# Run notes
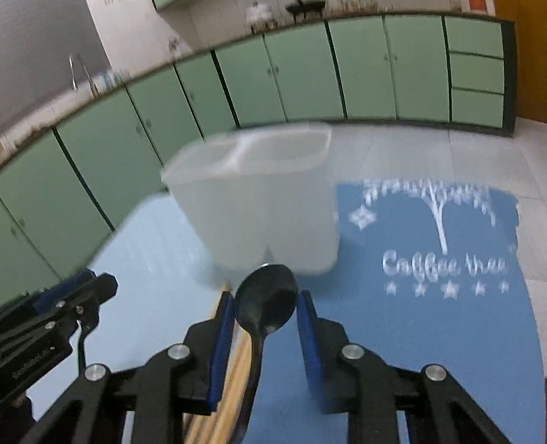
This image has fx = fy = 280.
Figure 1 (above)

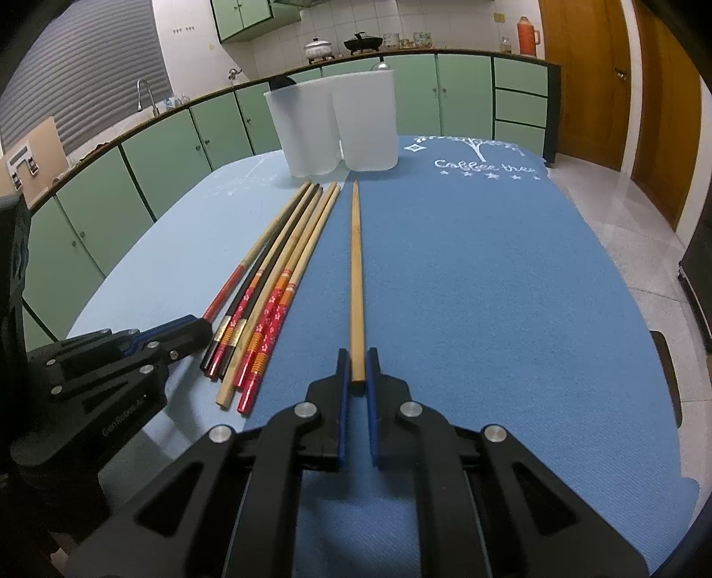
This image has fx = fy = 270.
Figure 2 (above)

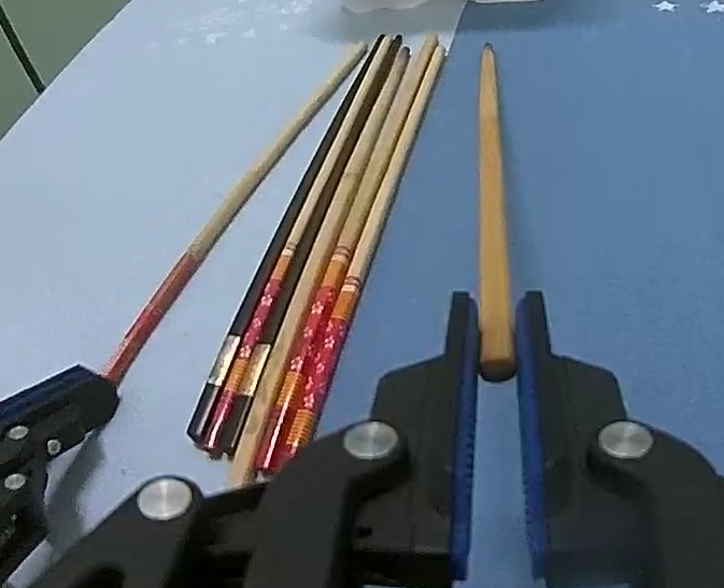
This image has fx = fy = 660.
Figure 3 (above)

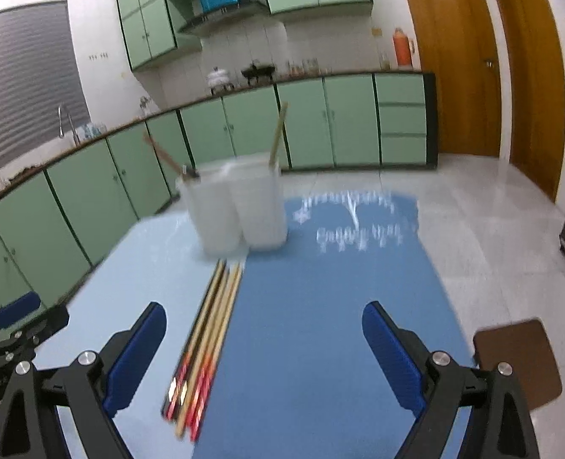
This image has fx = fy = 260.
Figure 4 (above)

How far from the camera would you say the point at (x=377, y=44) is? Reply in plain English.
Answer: The distance between the camera and the point at (x=377, y=44) comes out to 1739 mm.
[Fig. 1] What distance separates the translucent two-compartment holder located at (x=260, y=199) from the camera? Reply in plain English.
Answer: The camera is separated from the translucent two-compartment holder located at (x=260, y=199) by 223 mm.
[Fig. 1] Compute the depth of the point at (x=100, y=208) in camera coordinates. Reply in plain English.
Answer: Relative to the camera, the point at (x=100, y=208) sits at a depth of 1327 mm.
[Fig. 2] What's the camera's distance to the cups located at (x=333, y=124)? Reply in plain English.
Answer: Relative to the camera, the cups located at (x=333, y=124) sit at a depth of 277 mm.
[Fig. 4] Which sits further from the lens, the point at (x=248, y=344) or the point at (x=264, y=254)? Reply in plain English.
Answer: Between the point at (x=264, y=254) and the point at (x=248, y=344), the greater distance from the camera belongs to the point at (x=264, y=254).
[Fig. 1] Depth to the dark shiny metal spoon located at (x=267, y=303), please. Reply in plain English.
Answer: Along the camera's viewing axis, the dark shiny metal spoon located at (x=267, y=303) is 121 mm out.
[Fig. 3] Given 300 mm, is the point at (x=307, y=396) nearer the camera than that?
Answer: Yes
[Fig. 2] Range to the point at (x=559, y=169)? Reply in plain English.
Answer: Measured from the camera, the point at (x=559, y=169) is 1403 mm away.
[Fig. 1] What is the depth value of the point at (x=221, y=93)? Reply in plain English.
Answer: From the lens, the point at (x=221, y=93) is about 2052 mm away.
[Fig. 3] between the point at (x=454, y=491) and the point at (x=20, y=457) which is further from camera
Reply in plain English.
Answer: Of the point at (x=454, y=491) and the point at (x=20, y=457), the one farther from the camera is the point at (x=20, y=457).
